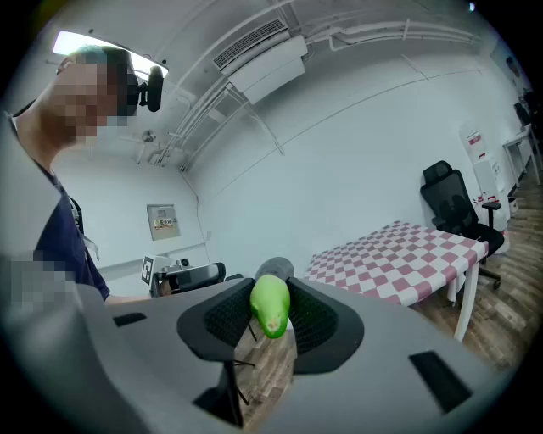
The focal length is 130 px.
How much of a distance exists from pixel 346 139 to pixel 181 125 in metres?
2.190

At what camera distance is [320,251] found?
4.467 ft

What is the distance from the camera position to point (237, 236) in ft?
6.075

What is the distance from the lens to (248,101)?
4.823 feet

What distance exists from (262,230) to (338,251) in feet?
3.100

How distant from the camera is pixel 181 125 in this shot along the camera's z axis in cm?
140.9

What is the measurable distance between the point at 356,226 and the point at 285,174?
0.990 meters

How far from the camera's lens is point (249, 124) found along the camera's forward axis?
5.444ft

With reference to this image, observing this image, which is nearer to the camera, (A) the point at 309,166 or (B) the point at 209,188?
(A) the point at 309,166

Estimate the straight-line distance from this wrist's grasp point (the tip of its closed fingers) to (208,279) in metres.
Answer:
0.119

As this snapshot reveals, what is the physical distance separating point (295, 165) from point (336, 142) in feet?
1.740

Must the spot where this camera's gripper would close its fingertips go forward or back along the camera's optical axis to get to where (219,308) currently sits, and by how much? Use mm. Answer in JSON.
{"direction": "back", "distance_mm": 41}

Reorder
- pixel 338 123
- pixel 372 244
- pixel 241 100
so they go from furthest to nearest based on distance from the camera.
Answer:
pixel 241 100, pixel 338 123, pixel 372 244

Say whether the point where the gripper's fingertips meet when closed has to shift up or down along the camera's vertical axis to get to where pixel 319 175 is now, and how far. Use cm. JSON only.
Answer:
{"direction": "up", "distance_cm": 49.2}

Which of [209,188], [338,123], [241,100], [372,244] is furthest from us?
[209,188]

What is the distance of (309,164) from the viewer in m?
1.358

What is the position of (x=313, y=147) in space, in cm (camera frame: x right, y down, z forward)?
(47.8, -77.8, 132.3)

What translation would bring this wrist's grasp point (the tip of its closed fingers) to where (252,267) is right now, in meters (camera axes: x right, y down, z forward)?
(-0.271, 0.696, 1.661)

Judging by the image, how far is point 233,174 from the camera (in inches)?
71.56

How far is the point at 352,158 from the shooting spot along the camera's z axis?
3.795ft

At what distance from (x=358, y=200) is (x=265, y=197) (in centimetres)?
106.5

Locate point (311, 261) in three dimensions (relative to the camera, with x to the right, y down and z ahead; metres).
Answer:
(0.410, 0.467, 1.233)

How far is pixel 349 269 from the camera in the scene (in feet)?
2.417

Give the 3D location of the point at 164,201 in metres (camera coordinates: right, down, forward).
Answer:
(-1.710, -0.232, 1.680)

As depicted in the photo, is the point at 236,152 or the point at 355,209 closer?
the point at 355,209

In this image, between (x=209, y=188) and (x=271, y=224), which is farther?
(x=209, y=188)

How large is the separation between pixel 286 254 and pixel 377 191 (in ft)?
4.085
